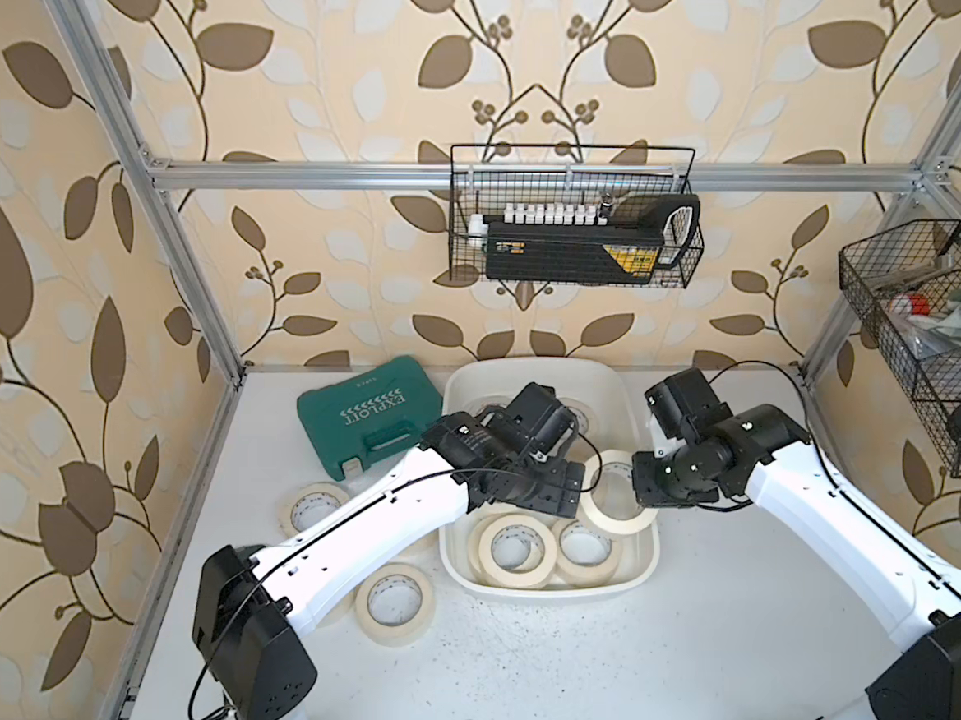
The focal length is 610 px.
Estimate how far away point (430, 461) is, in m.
0.532
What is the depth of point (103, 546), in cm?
86.9
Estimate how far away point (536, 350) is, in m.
1.239
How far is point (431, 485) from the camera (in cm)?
51.6
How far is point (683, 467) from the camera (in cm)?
66.0
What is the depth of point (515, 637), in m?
0.890
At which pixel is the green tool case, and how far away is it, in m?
(354, 421), 1.085 m
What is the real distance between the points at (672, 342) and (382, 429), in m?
0.600
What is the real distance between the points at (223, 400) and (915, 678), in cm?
120.1
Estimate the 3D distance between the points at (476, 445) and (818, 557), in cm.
31.2
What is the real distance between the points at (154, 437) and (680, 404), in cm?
83.6
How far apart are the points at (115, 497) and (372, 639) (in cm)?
43.6
